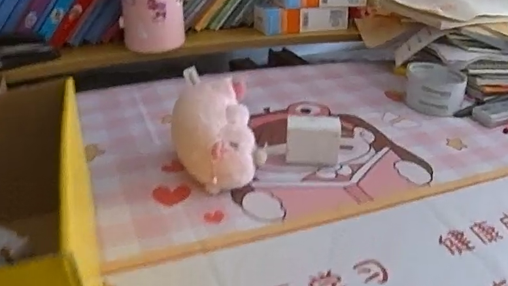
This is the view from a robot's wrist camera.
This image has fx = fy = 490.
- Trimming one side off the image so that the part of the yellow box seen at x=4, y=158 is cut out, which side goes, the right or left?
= left
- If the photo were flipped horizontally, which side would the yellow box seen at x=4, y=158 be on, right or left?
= right
